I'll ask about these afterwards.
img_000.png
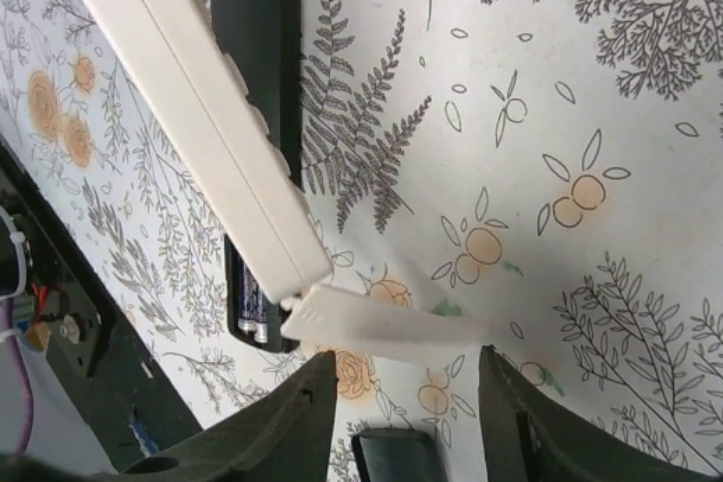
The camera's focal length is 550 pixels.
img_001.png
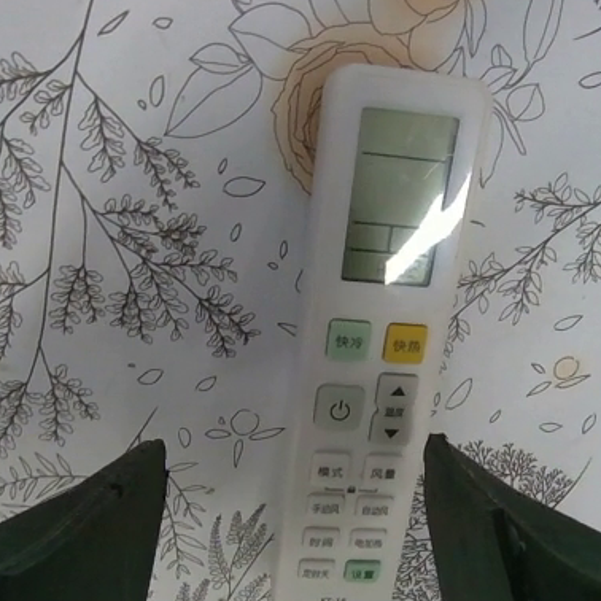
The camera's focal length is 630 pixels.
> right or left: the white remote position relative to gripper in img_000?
left
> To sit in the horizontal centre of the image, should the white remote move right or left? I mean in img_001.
left
